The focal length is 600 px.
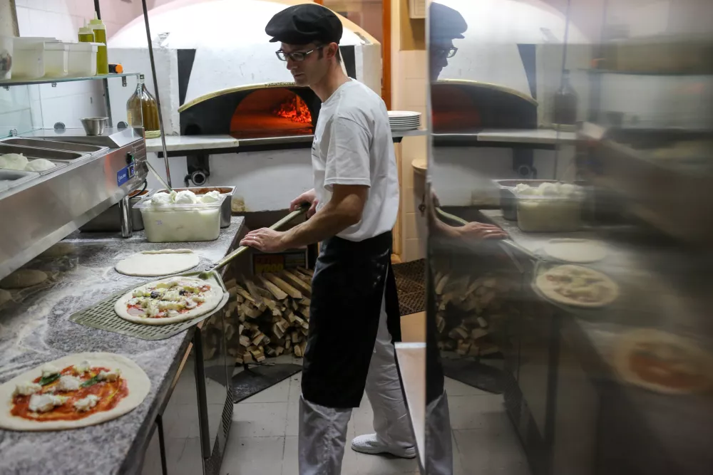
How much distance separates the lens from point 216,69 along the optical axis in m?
3.42

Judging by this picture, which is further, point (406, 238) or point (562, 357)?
point (406, 238)

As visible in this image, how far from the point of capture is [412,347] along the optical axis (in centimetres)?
124

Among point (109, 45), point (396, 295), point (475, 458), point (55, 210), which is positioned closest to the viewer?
point (475, 458)

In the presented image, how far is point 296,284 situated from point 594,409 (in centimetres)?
331

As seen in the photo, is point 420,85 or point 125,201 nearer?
point 125,201

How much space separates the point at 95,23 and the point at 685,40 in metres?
2.79

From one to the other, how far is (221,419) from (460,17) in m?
2.23

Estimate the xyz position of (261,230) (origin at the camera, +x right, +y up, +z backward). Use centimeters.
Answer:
(-35, 3, -221)

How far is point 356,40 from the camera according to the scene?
11.8 ft

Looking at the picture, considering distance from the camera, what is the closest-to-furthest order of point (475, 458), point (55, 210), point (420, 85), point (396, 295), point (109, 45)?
point (475, 458)
point (55, 210)
point (396, 295)
point (109, 45)
point (420, 85)

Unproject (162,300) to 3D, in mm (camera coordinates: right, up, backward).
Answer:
(-596, -195, -1834)

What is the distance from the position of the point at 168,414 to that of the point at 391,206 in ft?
3.40

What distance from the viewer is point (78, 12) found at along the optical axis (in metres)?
3.20

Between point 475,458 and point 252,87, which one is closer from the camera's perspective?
point 475,458

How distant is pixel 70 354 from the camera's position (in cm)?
150

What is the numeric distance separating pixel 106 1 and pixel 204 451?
2.95 metres

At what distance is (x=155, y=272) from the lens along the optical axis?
2102 millimetres

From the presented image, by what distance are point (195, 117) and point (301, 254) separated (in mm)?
1058

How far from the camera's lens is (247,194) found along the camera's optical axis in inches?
136

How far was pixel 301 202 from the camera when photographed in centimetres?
254

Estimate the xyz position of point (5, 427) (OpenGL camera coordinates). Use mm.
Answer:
(-696, -377, -1180)

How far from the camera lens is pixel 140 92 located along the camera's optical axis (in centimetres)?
305
